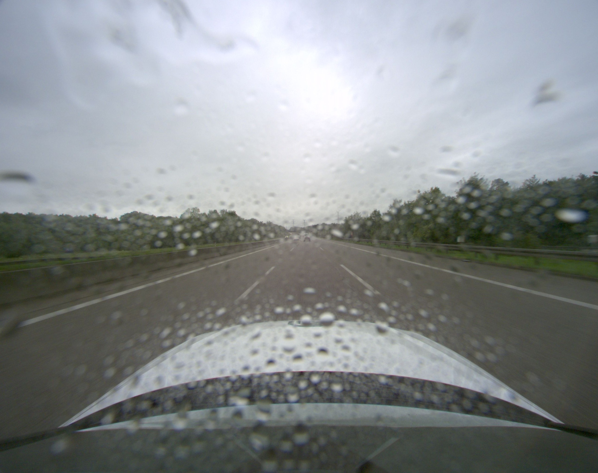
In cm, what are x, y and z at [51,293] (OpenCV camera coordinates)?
(-722, 165, 642)

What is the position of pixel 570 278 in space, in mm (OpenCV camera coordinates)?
(8590, 1374, 7178)

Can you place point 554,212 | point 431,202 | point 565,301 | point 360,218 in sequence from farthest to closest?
point 360,218
point 554,212
point 431,202
point 565,301

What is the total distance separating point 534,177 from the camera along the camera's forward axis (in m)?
47.4

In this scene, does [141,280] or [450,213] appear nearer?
[141,280]

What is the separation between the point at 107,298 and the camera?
5830 mm

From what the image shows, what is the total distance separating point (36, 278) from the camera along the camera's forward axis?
624 cm

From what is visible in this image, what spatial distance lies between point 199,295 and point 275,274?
3526mm

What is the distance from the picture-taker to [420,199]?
28255mm

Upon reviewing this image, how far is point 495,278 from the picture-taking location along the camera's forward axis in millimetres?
7455

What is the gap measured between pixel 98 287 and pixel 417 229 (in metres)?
28.1

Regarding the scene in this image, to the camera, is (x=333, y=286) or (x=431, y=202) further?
(x=431, y=202)

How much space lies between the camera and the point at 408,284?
685 cm

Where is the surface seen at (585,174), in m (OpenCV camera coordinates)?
(56.82, -12.09, 45.03)

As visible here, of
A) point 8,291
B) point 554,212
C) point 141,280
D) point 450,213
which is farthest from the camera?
point 554,212

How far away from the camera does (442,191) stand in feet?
89.2

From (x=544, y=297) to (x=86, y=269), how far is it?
1324 centimetres

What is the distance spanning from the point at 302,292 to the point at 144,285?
5.30 meters

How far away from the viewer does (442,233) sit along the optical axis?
22.1 meters

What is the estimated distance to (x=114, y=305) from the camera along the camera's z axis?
529 centimetres

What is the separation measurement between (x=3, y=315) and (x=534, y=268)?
1593cm

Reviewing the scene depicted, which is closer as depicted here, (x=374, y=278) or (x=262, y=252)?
(x=374, y=278)

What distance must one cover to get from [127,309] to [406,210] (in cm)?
4177
